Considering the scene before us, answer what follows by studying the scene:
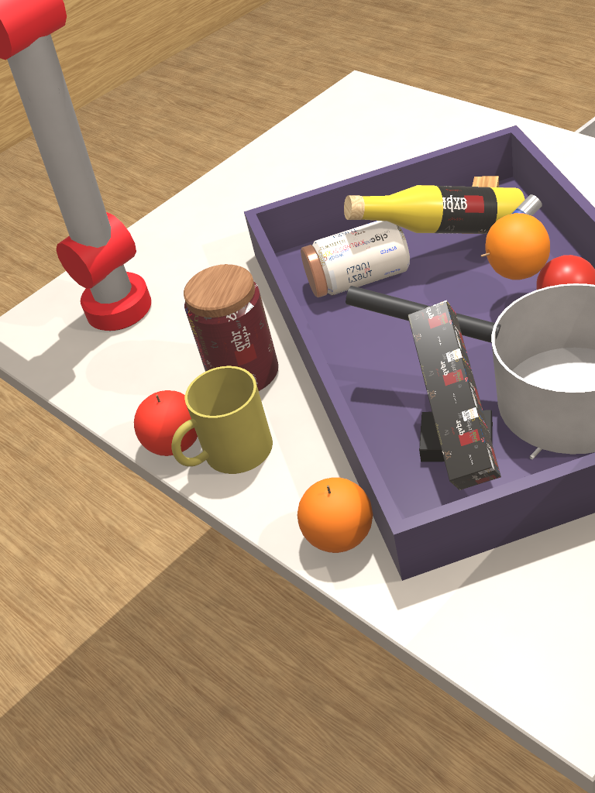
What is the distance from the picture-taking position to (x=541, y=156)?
1374 mm

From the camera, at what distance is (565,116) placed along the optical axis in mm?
3036

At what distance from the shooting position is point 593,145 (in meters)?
1.502

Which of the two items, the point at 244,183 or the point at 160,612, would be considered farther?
the point at 160,612

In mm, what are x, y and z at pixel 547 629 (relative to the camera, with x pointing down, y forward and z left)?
(217, 961, -232)

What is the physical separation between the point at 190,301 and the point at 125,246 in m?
0.214

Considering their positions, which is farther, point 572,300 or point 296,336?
point 296,336

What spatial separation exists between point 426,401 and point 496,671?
35.4 cm

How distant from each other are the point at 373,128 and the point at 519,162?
299mm

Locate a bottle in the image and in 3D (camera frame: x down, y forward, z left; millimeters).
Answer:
(438, 208), at (-235, 1295, -176)

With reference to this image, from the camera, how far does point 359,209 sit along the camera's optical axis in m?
1.283

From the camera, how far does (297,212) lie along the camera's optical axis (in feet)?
4.648

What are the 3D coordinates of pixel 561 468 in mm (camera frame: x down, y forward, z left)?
(70, 996, -254)

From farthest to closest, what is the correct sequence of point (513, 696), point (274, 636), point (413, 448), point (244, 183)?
1. point (274, 636)
2. point (244, 183)
3. point (413, 448)
4. point (513, 696)

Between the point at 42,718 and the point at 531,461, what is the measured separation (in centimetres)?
120.6

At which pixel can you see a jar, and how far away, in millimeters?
(355, 258), 1311 millimeters

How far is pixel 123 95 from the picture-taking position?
3.636 metres

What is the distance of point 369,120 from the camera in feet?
5.464

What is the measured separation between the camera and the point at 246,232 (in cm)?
150.4
